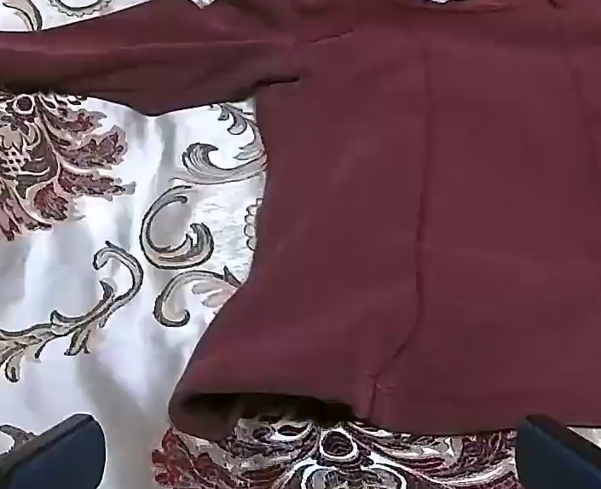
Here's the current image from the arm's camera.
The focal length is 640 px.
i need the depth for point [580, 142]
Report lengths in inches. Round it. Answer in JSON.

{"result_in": 16}

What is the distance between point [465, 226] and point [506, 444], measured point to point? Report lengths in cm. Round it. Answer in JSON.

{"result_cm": 14}

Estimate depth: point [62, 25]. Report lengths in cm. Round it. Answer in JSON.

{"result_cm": 45}

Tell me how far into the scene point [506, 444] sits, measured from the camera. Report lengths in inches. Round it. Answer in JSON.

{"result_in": 10}

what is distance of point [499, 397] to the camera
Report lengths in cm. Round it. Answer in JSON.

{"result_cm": 26}

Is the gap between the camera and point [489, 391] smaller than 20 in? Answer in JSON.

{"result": true}

